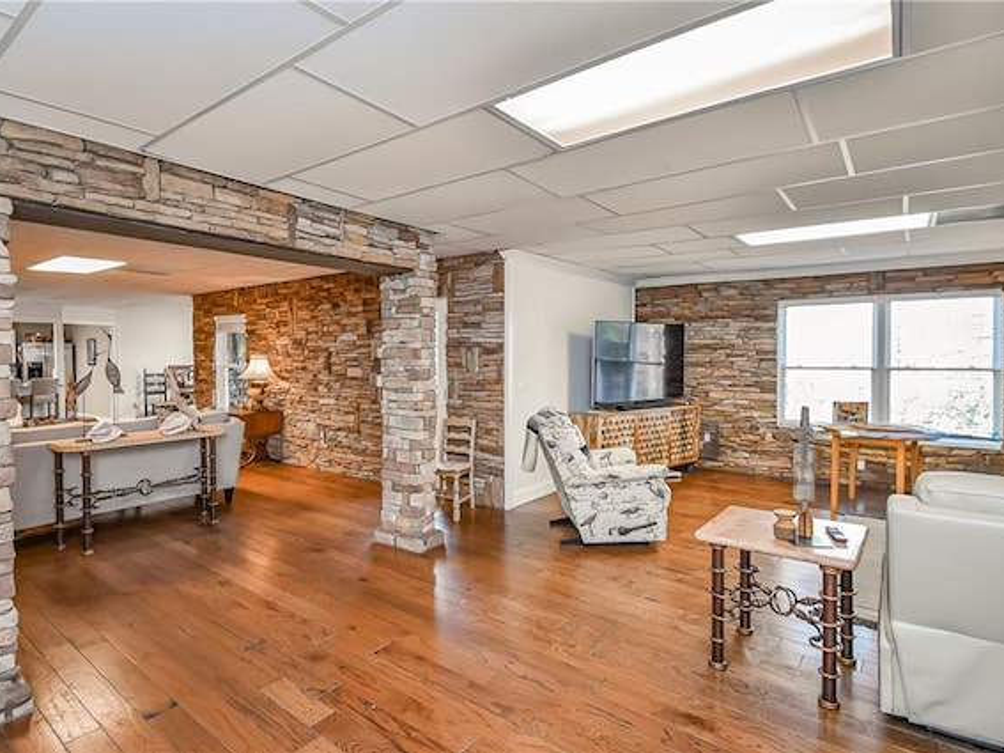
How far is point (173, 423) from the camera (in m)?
4.973
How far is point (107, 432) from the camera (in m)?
4.473
